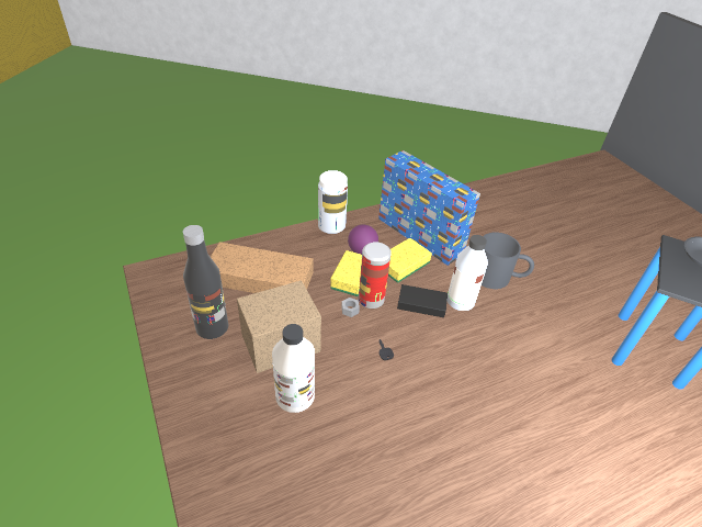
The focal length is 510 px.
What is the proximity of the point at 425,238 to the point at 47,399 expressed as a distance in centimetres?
142.0

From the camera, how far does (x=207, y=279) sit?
842 mm

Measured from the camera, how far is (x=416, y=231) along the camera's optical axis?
44.90 inches

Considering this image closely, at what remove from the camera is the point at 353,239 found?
108.6 centimetres

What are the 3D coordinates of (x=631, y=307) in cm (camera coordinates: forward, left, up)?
(99.9, -54.8, -8.7)

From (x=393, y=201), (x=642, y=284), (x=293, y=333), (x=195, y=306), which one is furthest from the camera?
(x=393, y=201)

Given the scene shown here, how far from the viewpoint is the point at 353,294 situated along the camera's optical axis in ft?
3.384

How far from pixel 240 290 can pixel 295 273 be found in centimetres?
11.7

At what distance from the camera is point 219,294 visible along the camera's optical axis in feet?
2.897

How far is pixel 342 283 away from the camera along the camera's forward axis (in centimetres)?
102.1

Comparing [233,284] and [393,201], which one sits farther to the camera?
[393,201]

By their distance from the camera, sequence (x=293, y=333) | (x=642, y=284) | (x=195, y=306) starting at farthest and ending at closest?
(x=642, y=284)
(x=195, y=306)
(x=293, y=333)

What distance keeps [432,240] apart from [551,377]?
1.209 feet

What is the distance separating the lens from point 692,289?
2.656 feet

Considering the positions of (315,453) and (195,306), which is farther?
(195,306)

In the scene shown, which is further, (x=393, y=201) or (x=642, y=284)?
(x=393, y=201)

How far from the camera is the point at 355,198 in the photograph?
2658 mm

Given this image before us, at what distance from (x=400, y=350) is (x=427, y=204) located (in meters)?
0.323

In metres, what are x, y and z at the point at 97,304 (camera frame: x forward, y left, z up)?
(2.037, 1.011, -0.164)

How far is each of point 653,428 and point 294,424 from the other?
23.35 inches

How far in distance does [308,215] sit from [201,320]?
1664 mm

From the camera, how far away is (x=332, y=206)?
111.3 cm

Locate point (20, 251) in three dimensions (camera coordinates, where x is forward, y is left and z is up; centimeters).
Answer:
(223.3, 144.4, 5.0)
